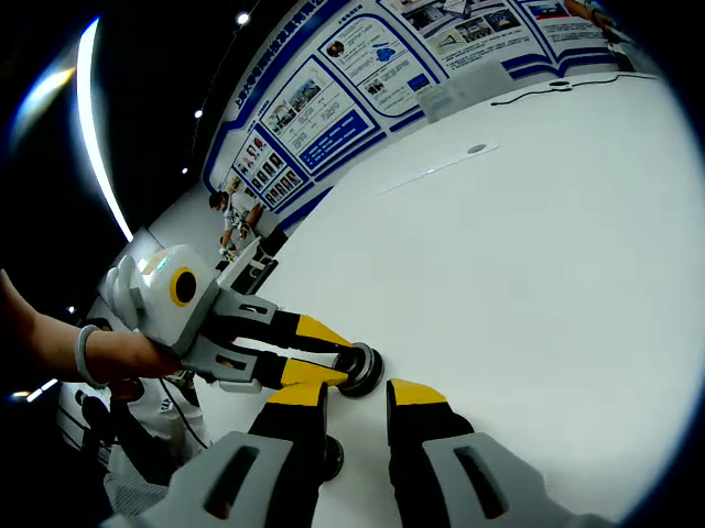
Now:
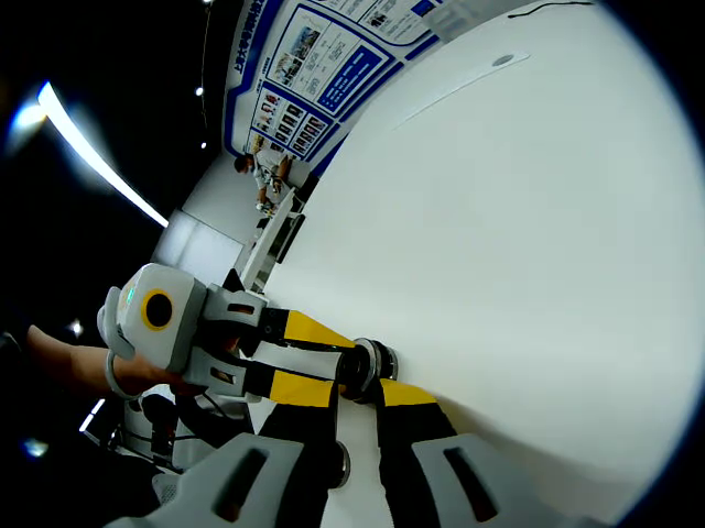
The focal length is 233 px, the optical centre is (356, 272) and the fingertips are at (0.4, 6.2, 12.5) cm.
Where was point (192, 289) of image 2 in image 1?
[212, 280]
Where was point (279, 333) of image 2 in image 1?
[290, 331]
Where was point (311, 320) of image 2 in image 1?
[318, 323]
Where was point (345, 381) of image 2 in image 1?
[347, 373]
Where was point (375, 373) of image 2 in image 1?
[367, 373]
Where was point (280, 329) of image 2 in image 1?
[292, 327]
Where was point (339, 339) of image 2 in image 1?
[341, 340]
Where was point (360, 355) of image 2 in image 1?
[357, 355]
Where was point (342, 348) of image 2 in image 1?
[342, 347]
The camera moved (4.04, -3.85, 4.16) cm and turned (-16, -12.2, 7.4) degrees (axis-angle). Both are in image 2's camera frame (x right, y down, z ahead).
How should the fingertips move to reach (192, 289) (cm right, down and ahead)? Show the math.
Match in image 1: (212, 280)
Lens distortion: too large to triangulate
Depth by eye ≈ 13.2 cm
Right of the camera ≈ -11.4 cm
Down from the camera ≈ 1.2 cm
Offset = (right, down, depth) − fingertips = (-11.4, 1.2, 13.2) − (0.4, 6.2, 12.5) = (-11.8, -5.0, 0.7) cm
Between the fingers? no
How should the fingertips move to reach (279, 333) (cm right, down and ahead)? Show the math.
Match in image 1: (290, 331)
Lens distortion: small
With the camera's turn undone = (290, 331) rotated by (16, 12.2, -7.4) degrees = (346, 268)
Shift in x = 346 − 279 = 67 px
Pixels from centre = 346 − 356 = -10 px
Depth = (focal length × move right − pixels from centre × move ahead) ÷ shift = (233 × 4.04 − (-10) × 4.16) ÷ 67 = (941.32 − (-41.6)) ÷ 67 = 982.92 ÷ 67 = 14.7 cm
Right of the camera ≈ -5.2 cm
Down from the camera ≈ 4.2 cm
Offset = (right, down, depth) − fingertips = (-5.2, 4.2, 14.7) − (0.4, 6.2, 12.5) = (-5.6, -2.0, 2.2) cm
Between the fingers? no
